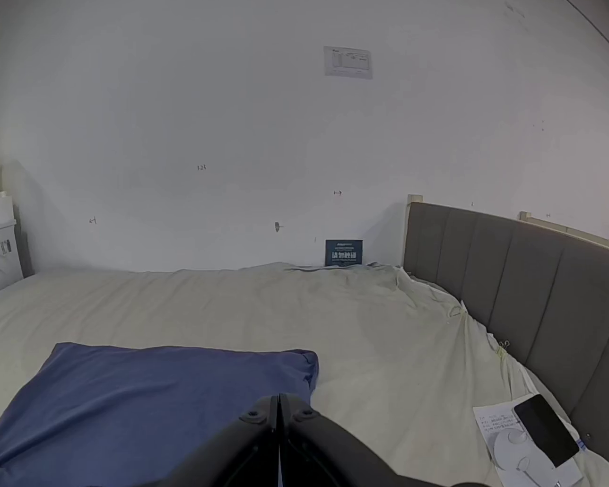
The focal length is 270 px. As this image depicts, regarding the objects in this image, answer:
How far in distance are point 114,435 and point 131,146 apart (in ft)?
4.086

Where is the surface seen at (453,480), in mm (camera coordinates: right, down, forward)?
(214, 307, 229)

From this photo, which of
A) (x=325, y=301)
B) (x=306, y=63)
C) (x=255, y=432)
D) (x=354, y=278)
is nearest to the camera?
(x=255, y=432)

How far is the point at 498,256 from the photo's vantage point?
0.564 m

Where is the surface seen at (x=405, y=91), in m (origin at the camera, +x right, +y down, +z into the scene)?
(0.494, -0.748, 1.137)

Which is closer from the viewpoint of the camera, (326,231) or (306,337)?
(306,337)

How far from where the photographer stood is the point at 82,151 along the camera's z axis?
3.439 feet

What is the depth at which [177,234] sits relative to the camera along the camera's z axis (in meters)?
1.187

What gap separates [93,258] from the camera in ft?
3.822

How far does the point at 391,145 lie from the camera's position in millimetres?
1189

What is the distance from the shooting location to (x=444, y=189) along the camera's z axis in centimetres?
124.8

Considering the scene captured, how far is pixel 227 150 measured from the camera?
1.137 m

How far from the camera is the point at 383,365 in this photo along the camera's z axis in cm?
48.9

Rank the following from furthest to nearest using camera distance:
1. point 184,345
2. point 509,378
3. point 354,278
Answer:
point 354,278, point 184,345, point 509,378

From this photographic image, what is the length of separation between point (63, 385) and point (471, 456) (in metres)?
0.754

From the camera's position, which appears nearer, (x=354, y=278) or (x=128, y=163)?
(x=354, y=278)

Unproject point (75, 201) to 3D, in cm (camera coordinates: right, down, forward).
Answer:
(-121.6, -27.8, 109.6)

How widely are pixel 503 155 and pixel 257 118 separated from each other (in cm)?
133.2

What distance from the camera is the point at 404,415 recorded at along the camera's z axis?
0.359 m

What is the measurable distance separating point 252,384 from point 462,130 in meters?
1.470

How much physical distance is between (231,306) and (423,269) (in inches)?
28.02

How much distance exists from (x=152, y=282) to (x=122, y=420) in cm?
72.2

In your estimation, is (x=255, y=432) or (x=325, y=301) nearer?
(x=255, y=432)
